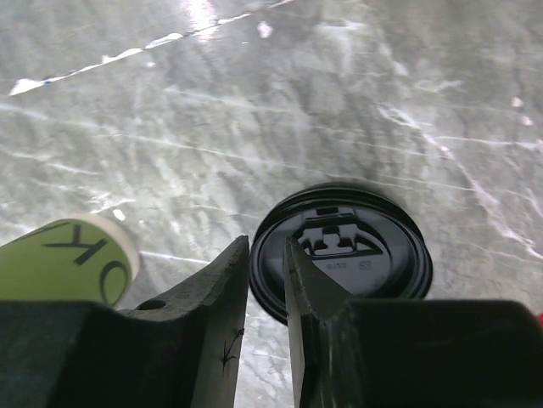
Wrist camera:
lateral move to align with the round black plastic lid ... 0.046 m right
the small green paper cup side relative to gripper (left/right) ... left
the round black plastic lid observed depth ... 0.169 m
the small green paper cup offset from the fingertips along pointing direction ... 0.009 m
